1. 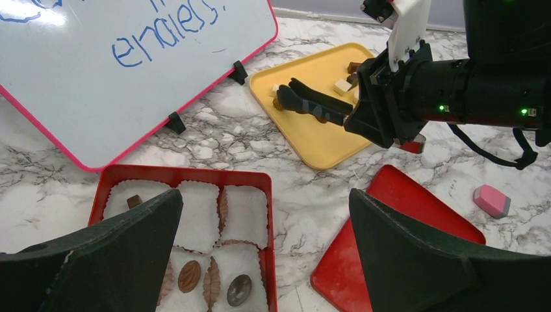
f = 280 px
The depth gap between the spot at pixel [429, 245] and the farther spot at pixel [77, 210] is 271mm.
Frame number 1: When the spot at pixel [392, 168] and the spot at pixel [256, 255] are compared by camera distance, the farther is the spot at pixel [392, 168].
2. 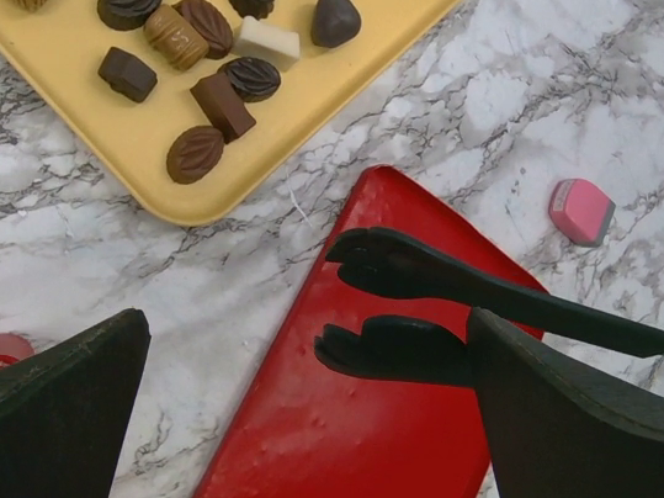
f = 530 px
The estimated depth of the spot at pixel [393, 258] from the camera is 160mm.
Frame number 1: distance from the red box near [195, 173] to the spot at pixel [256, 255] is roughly 129mm
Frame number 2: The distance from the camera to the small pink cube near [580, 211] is 430mm.
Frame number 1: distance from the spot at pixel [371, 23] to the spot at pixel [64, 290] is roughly 795mm
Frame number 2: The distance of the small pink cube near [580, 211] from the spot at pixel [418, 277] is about 321mm.
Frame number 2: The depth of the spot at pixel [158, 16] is 270mm.
